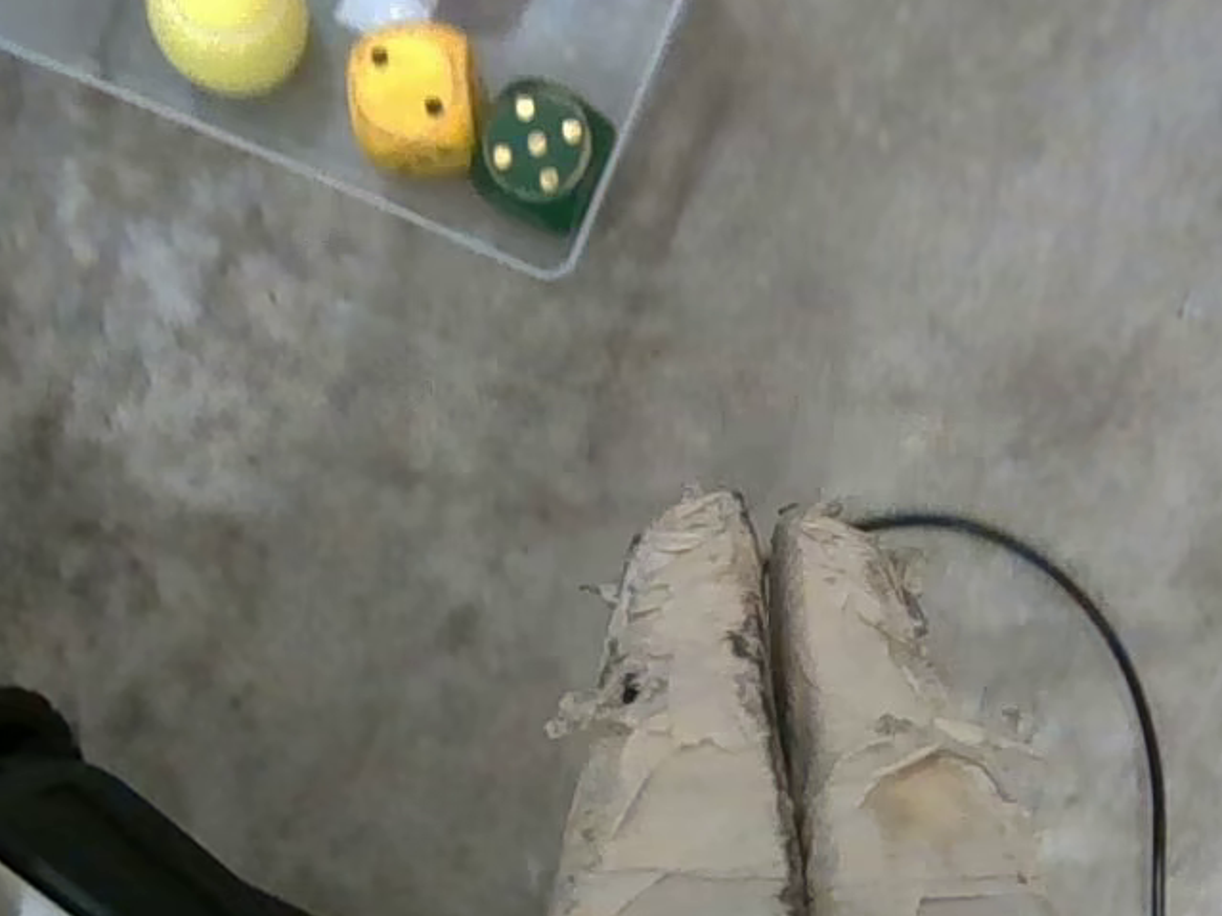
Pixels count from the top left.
1. Starting from the middle of the photo, should the arm slide left or right to touch the fuzzy yellow-green tennis ball?
left
2. In this photo, which way should my eyes move to go from the fuzzy yellow-green tennis ball to the dark green die at (544, 148), right or left?
right
